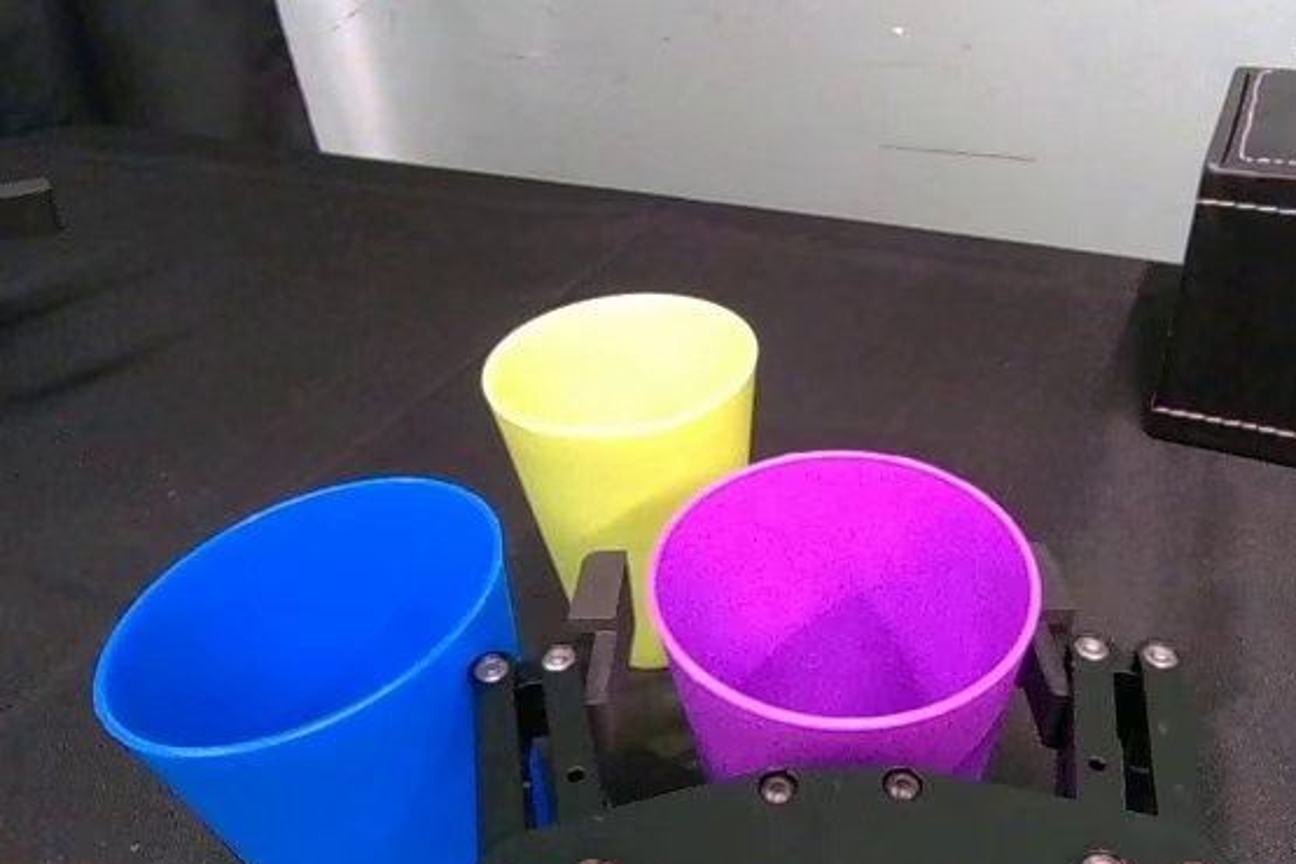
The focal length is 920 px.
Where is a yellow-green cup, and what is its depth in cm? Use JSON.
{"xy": [619, 395], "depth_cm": 24.8}
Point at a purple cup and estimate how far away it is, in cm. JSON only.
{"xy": [848, 596], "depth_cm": 19.1}
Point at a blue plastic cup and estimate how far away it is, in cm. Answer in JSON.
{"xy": [283, 676], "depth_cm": 17.6}
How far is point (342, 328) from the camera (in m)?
0.412
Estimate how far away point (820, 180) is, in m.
0.772
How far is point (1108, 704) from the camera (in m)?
0.150
